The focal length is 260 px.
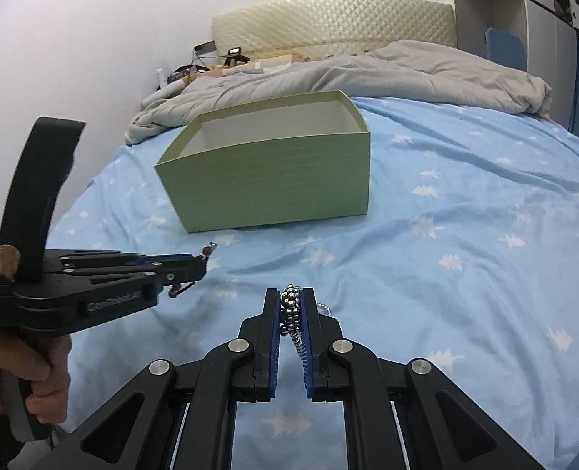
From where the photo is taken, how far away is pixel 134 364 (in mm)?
187

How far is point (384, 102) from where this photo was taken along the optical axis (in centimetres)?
58.4

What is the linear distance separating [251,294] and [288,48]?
68.21 inches

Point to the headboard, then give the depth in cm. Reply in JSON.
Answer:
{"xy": [330, 23], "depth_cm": 123.5}

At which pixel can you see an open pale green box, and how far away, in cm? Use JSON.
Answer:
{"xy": [272, 177], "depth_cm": 26.7}

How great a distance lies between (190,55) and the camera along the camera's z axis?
4.857ft

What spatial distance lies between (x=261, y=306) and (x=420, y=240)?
0.583 feet

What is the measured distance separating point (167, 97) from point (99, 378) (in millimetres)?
1652

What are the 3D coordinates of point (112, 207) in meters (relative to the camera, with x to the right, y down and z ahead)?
(-0.355, -0.054, 0.423)

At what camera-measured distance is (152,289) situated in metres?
0.12

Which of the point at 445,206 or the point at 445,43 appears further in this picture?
the point at 445,43

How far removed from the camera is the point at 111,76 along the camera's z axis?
38.20 inches

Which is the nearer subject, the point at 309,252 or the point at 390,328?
the point at 390,328

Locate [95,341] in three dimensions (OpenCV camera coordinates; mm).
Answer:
(-212, 118, 203)

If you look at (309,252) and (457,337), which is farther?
(309,252)

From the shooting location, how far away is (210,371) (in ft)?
0.22

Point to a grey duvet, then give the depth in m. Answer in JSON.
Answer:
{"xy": [372, 73], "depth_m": 0.598}

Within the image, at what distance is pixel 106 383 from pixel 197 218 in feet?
0.74

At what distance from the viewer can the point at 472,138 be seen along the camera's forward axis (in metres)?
0.41

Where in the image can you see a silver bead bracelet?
(291, 310)

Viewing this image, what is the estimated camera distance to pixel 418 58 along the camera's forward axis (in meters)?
0.81
